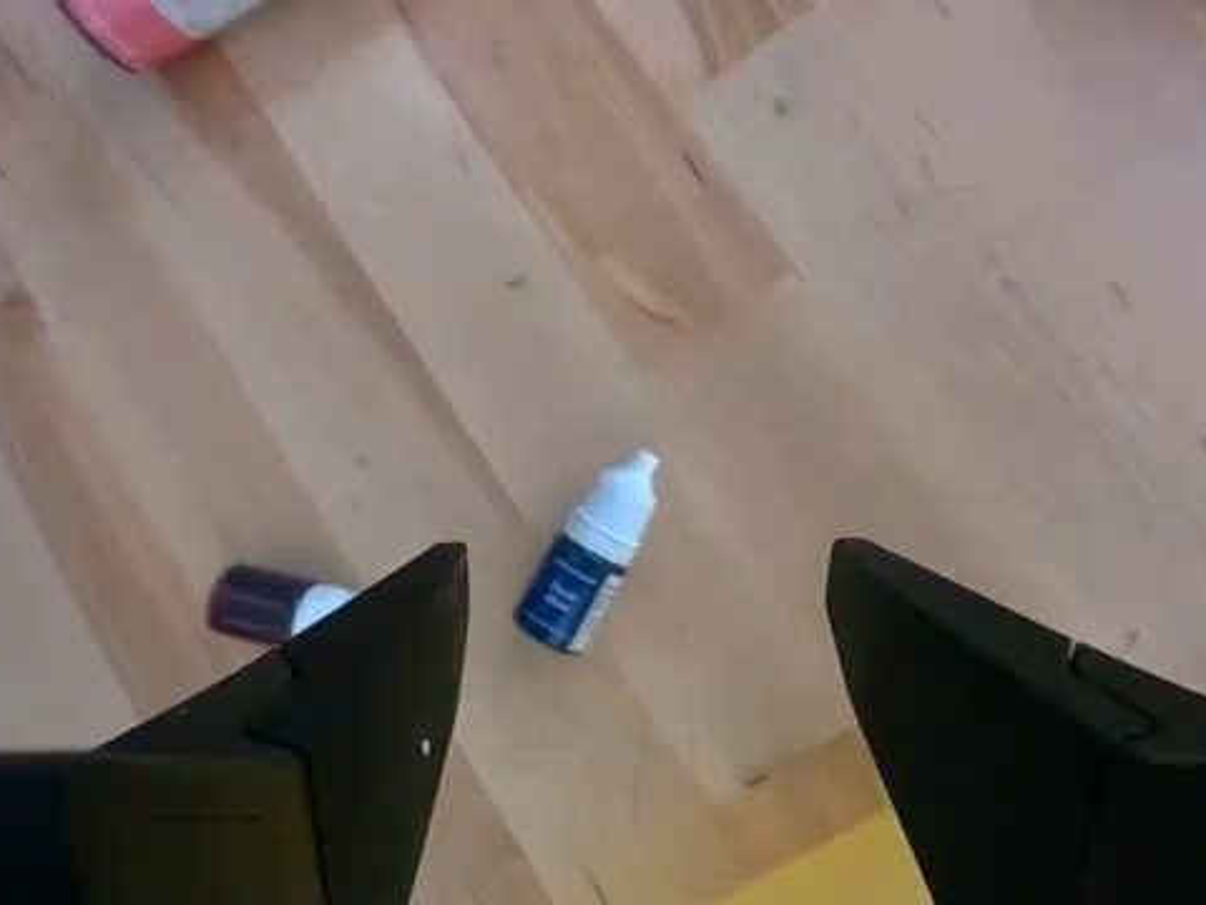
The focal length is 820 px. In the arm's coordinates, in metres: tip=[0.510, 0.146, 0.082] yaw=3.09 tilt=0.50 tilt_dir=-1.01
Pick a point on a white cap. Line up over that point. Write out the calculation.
White cap: pixel (619, 506)
Where the gripper would land: (740, 543)
Offset right in the image ~ -0.025 m
Offset up in the image ~ 0.009 m
Image right, in the arm's axes = (cos(yaw), sin(yaw)) = (cos(3.09), sin(3.09)) = (-0.999, 0.052)
Image up, in the arm's axes = (-sin(yaw), cos(yaw)) = (-0.052, -0.999)
Move = offset right * image right + offset up * image up = -0.025 * (-0.999, 0.052) + 0.009 * (-0.052, -0.999) = (0.025, -0.010) m
Target = tip + move = (0.510, 0.146) + (0.025, -0.010) = (0.535, 0.136) m
Distance to move = sqrt(0.025**2 + (-0.010)**2) = 0.027 m
Lined up to begin with (within 0.02 m)? 0.027 >= 0.02, so no
